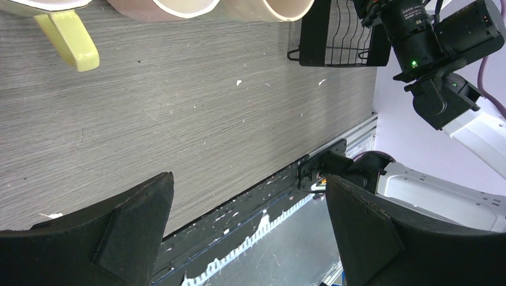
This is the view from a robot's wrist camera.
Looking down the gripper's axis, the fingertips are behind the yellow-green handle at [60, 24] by 0.074 m.
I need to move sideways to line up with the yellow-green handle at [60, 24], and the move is 0.115 m left.
